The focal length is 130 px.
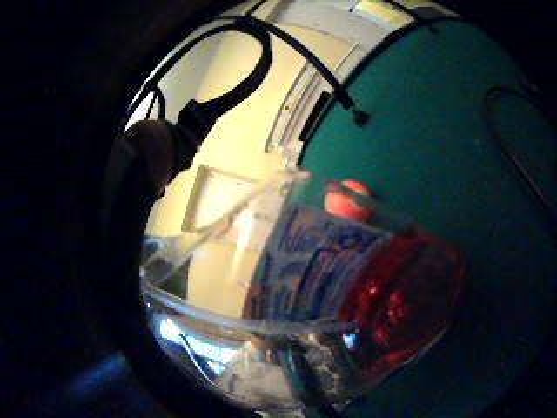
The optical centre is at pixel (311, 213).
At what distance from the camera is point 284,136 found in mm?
2555

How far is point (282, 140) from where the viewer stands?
8.537 feet

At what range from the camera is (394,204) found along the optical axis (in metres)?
0.133

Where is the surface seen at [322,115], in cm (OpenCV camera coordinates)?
(8.3, -73.7, 84.0)

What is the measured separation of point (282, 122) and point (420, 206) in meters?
3.011

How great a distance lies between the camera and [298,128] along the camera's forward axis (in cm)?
248.6

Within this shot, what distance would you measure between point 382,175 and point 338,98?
0.591 feet

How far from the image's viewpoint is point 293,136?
102.51 inches

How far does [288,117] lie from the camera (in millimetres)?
2294

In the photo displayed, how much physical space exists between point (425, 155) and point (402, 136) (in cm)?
5.5

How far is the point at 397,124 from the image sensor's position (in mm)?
148

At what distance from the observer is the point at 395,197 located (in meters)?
0.133

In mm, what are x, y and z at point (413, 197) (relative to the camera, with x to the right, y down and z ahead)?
(102, -16, 111)

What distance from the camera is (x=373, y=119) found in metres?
0.214

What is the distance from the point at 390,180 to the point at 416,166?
1.52 inches

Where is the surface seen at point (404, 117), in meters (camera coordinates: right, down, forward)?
(0.134, -0.140, 0.134)
